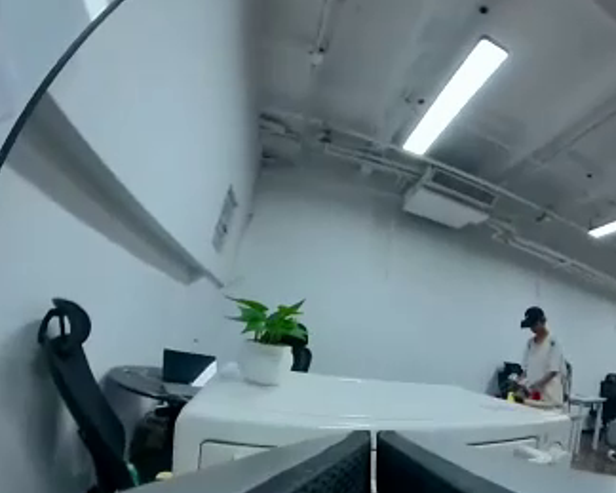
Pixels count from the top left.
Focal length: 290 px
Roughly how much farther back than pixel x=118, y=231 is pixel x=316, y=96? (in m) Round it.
1.4 m
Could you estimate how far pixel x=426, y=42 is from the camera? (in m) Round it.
1.9 m
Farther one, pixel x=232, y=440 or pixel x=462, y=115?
pixel x=462, y=115
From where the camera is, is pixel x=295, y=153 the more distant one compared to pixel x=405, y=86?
yes
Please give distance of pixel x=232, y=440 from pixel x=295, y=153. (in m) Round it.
3.4 m
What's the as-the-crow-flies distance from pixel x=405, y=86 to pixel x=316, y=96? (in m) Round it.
0.9 m
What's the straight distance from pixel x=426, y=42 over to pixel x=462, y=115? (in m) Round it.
0.9 m
